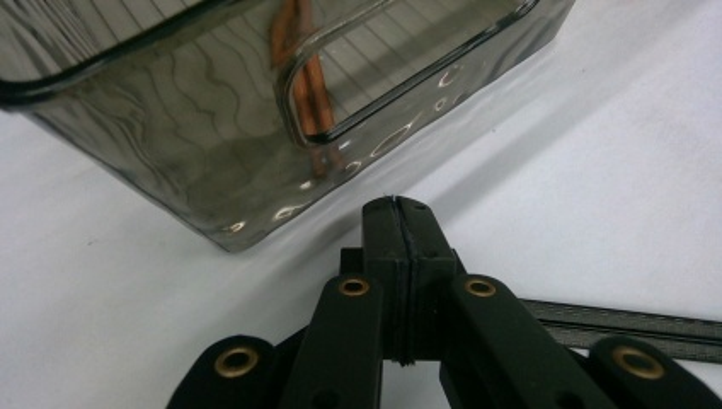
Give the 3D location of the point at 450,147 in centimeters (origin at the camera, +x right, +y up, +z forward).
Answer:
(3.1, 2.0, 12.9)

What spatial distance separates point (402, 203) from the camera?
3.77 inches

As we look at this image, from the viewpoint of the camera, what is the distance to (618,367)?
5.3 centimetres

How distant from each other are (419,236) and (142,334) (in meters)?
0.089

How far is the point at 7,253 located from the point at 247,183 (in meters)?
0.097

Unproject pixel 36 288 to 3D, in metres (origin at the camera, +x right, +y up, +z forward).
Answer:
(-0.102, -0.027, 0.115)

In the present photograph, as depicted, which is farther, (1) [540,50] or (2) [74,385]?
(1) [540,50]

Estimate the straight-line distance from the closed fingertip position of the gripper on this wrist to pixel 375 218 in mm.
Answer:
25

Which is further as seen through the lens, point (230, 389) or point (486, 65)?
point (486, 65)

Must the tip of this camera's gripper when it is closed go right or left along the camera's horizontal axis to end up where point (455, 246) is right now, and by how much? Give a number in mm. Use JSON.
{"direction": "right", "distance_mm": 20}

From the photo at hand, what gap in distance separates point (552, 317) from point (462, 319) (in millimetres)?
58

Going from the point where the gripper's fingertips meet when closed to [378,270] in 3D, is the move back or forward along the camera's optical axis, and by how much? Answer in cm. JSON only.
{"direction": "back", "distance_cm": 3.8}

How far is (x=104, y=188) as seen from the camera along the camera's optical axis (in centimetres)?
12.7

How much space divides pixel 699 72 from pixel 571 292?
0.102 metres

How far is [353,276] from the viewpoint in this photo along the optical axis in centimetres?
7.2

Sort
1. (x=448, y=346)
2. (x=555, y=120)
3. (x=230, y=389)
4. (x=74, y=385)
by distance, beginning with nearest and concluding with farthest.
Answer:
(x=230, y=389), (x=448, y=346), (x=74, y=385), (x=555, y=120)

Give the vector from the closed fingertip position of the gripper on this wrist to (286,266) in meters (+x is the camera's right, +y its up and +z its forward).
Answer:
(-0.033, -0.012, 0.002)

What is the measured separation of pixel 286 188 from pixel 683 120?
0.139 m

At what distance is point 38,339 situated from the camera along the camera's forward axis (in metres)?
0.110

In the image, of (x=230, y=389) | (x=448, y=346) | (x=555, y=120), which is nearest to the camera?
(x=230, y=389)

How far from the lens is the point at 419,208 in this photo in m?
0.094

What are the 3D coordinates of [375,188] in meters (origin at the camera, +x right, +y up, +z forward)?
(0.005, 0.005, 0.124)

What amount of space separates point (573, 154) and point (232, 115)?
11.3cm

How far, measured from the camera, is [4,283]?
11.6 cm

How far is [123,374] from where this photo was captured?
0.105 meters

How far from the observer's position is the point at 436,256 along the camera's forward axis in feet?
0.245
